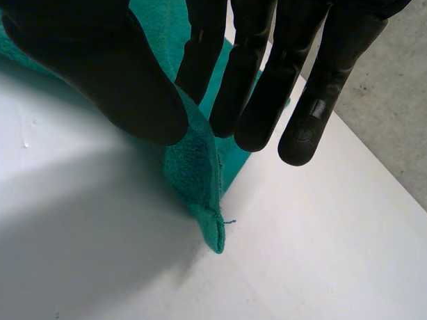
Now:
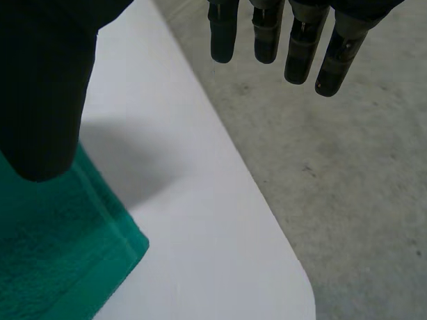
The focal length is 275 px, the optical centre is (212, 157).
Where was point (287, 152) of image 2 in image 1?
[422, 139]
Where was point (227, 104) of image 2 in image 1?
[348, 107]
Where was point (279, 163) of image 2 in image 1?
[414, 151]
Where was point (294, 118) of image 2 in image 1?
[424, 106]
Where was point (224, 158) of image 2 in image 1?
[359, 156]
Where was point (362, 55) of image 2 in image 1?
out of view
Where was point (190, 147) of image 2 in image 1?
[332, 151]
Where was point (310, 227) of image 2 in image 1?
out of view
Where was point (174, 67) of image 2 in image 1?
[299, 87]
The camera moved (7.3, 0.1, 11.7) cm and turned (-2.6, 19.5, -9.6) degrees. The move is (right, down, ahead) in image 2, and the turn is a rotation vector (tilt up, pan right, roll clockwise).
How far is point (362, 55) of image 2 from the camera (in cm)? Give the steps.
Same point in image 1: out of view, so can't triangulate
Depth by eye ≈ 47.0 cm
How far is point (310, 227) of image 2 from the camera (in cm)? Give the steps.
Same point in image 1: out of view, so can't triangulate
Depth by eye ≈ 56.3 cm
